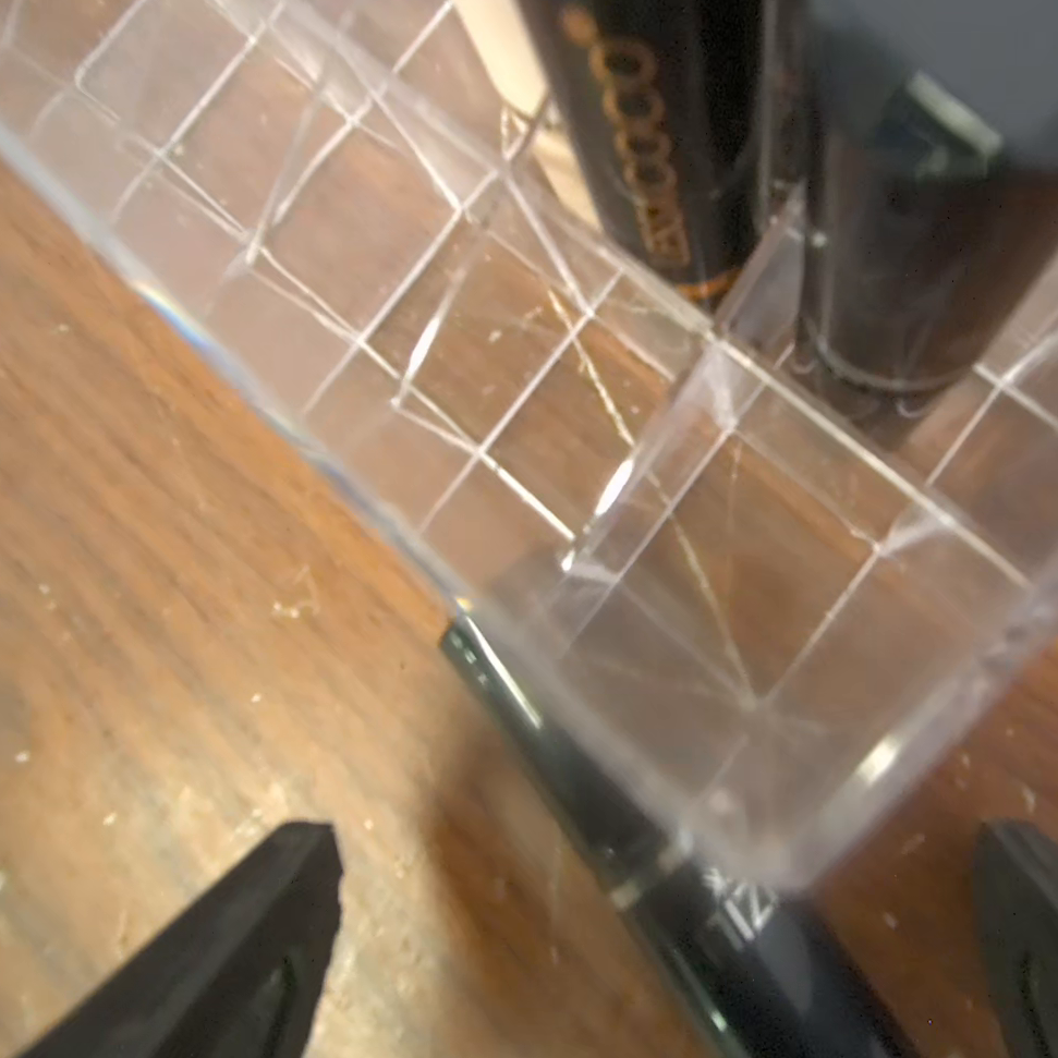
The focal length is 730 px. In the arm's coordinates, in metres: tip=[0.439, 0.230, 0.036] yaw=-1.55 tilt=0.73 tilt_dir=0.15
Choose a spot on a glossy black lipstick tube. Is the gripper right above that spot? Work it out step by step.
Glossy black lipstick tube: at (656, 80)
Going straight down, the gripper lands at: (624, 856)
Gap right in the image ~ 0.008 m
Gap up in the image ~ 0.064 m
Image right, in the arm's axes = (cos(yaw), sin(yaw)) = (cos(-1.55), sin(-1.55)) = (0.021, -1.000)
Image up, in the arm's axes = (-sin(yaw), cos(yaw)) = (1.000, 0.021)
Move = gap right * image right + gap up * image up = 0.008 * (0.021, -1.000) + 0.064 * (1.000, 0.021) = (0.064, -0.007) m
Target = tip + move = (0.439, 0.230) + (0.064, -0.007) = (0.503, 0.223) m
Length of the move = sqrt(0.064**2 + (-0.007)**2) = 0.064 m
Lined up (within 0.02 m)? 0.064 >= 0.02, so no
